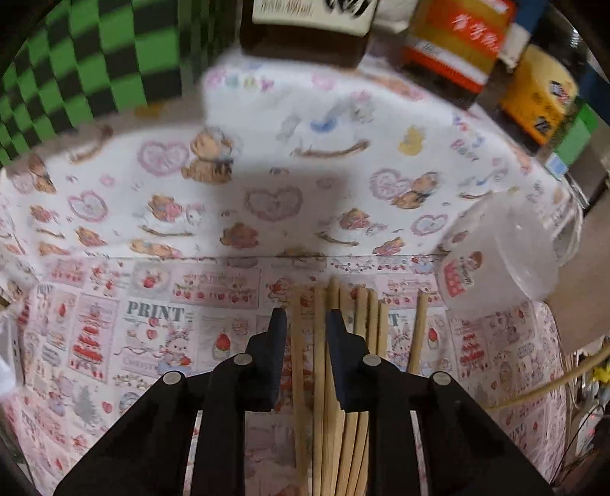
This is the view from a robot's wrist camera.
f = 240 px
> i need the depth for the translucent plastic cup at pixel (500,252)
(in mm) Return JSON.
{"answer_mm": 124}
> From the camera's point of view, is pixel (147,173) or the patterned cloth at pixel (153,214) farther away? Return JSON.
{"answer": "patterned cloth at pixel (153,214)"}
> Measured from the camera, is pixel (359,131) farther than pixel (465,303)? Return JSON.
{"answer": false}
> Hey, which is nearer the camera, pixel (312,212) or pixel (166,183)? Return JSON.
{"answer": "pixel (166,183)"}
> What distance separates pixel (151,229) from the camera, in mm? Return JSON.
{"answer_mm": 143}
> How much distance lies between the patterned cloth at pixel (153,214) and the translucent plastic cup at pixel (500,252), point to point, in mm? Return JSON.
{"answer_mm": 241}
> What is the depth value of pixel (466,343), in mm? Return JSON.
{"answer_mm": 177}
